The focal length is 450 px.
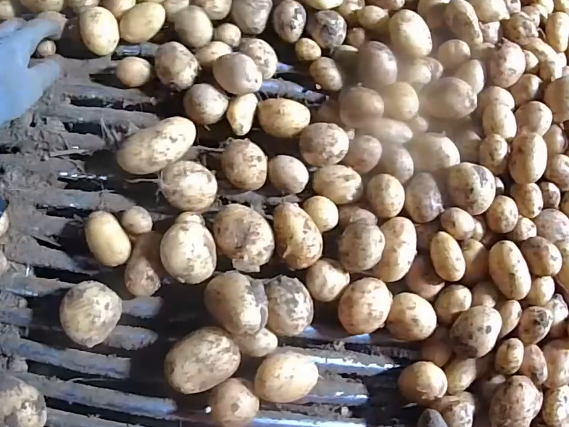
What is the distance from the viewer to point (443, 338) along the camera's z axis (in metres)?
0.404

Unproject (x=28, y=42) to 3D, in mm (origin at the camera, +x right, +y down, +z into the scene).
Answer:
(-229, -165, 342)

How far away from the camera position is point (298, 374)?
0.358m

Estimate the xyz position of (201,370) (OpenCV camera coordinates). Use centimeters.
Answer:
(-6.5, 12.7, 34.0)

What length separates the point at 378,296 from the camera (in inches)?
15.35

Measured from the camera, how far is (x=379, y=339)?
0.421 m

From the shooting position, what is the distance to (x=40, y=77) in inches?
14.59

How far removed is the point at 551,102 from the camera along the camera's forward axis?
1.429 ft

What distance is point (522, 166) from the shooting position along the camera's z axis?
40.6 centimetres

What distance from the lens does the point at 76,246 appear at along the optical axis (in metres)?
0.384

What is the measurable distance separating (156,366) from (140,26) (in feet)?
1.125

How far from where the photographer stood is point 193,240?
13.90 inches

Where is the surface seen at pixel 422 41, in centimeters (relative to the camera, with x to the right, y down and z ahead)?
(15.6, -18.8, 45.0)
